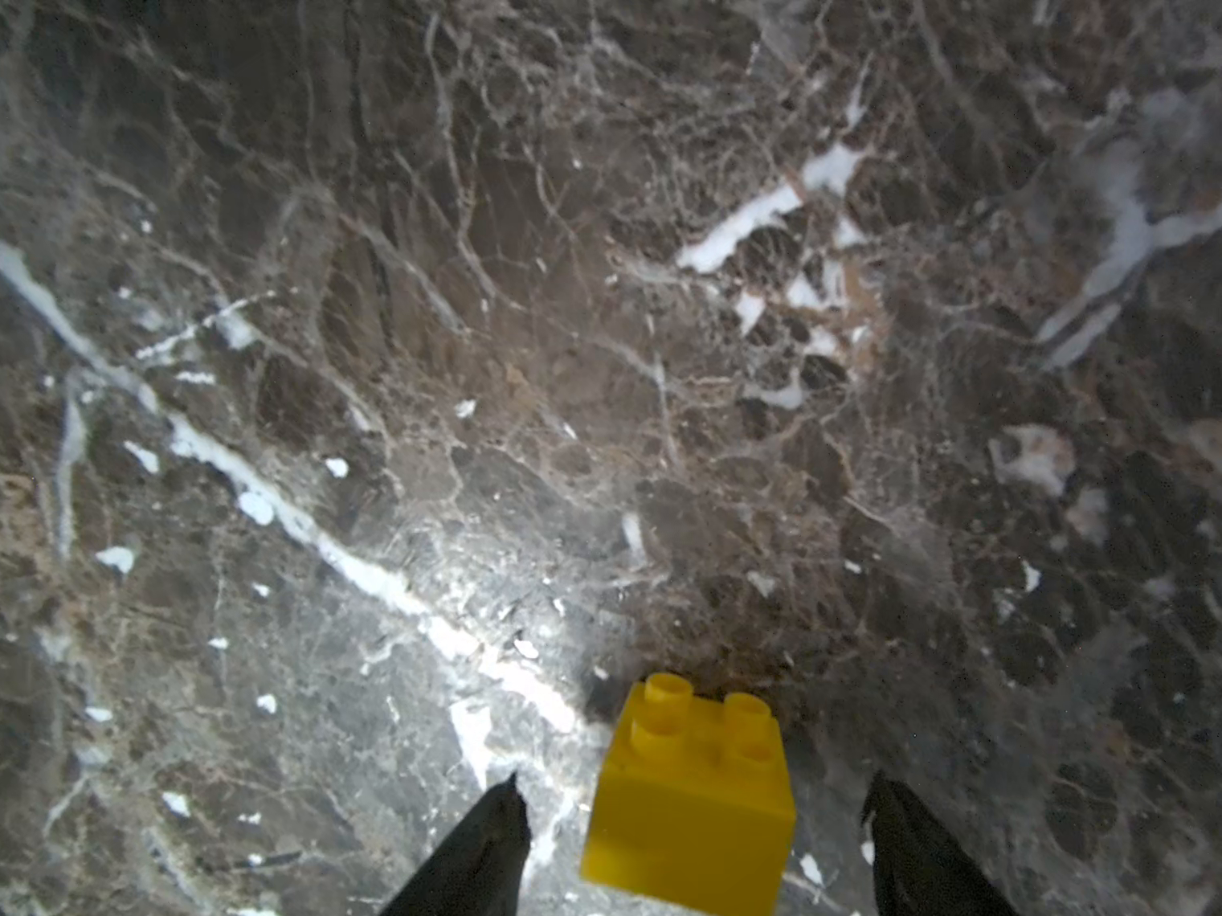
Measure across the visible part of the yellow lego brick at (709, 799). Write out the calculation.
True size ≈ 3.1 cm
Endpoints: (602, 770), (794, 822)
Size in pixels = √((794 − 602)² + (822 − 770)²) = 199 px
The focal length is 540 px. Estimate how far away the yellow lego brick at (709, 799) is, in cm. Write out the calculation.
Depth = focal length × true size ÷ size in pixels = 540 × 3.1 ÷ 199 = 8.4 cm
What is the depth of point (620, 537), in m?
0.12
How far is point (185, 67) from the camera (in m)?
0.11
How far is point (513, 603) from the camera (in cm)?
11.7
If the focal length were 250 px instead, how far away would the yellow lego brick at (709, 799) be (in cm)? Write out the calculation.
Depth = focal length × true size ÷ size in pixels = 250 × 3.1 ÷ 199 = 3.9 cm
